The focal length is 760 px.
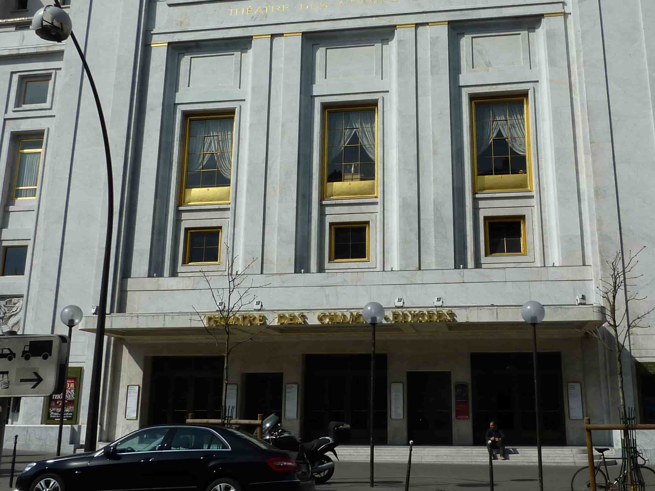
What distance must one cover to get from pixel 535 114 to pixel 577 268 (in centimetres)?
561

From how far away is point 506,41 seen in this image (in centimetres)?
2655

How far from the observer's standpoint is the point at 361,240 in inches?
1021

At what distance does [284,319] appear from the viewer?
922 inches

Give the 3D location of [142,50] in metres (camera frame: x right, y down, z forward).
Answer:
(-7.00, -7.39, 28.79)

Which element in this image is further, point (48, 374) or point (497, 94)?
point (497, 94)

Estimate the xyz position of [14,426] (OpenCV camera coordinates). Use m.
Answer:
(-10.18, 5.89, 25.81)

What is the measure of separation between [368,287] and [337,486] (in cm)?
918

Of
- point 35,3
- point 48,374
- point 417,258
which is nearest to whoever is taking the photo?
point 48,374

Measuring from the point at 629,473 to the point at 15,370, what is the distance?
10900mm

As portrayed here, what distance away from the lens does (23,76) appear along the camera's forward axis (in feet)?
99.7

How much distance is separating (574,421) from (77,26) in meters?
22.9

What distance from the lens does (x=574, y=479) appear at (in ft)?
47.3

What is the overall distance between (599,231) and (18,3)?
28.7 metres

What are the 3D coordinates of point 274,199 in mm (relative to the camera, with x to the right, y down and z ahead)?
(-1802, -1603, 26337)

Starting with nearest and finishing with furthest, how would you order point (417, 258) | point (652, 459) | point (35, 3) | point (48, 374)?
point (48, 374), point (652, 459), point (417, 258), point (35, 3)

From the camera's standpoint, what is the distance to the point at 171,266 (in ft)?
88.4

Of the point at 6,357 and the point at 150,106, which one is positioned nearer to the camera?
the point at 6,357

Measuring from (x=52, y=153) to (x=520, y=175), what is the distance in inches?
674

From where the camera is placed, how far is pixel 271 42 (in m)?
28.0

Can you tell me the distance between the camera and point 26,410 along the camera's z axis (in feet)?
85.6

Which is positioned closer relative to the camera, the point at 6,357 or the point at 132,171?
the point at 6,357

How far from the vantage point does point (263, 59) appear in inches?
1094
